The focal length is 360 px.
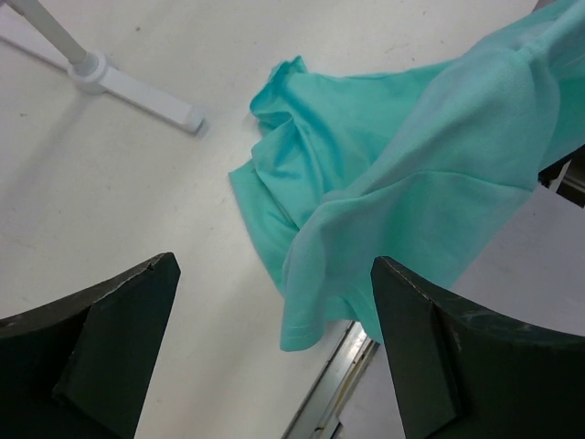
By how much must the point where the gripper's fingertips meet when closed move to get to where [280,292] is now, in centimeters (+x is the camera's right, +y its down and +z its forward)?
(-0.1, 6.5, 27.4)

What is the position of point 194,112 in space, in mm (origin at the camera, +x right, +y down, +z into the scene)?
(-120, -146, 470)

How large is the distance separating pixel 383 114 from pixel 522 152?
0.296 m

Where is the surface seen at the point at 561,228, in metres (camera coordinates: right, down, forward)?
(0.334, 0.006, 0.429)

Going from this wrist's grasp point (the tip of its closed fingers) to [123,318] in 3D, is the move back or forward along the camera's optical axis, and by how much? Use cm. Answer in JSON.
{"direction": "back", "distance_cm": 4.5}

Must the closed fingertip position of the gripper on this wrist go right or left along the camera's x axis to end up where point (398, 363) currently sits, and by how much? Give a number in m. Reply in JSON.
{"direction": "right", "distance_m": 0.042}

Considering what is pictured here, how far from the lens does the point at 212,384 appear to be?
400 millimetres

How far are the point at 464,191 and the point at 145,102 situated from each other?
16.97 inches

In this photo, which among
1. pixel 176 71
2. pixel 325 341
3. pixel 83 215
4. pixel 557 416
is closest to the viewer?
pixel 557 416

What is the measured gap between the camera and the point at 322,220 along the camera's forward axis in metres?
0.181

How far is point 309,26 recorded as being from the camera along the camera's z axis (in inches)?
20.58

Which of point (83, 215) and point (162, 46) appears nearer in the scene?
point (83, 215)

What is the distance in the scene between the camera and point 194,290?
1.407 feet

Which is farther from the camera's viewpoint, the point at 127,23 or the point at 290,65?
the point at 127,23

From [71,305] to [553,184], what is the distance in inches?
20.88

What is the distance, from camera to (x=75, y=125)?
0.496m

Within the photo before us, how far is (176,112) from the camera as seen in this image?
18.60 inches

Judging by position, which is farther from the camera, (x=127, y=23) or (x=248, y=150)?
(x=127, y=23)

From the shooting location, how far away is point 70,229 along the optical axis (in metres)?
0.457

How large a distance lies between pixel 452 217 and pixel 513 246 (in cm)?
29.2

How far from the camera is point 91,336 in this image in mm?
87

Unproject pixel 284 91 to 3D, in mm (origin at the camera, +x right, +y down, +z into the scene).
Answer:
(-1, -172, 470)

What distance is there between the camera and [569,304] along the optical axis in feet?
1.332

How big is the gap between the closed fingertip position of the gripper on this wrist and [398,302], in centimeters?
5.5

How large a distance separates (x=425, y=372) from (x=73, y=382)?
85mm

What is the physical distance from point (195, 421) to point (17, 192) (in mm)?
374

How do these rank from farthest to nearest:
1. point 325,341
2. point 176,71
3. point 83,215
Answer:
point 176,71
point 83,215
point 325,341
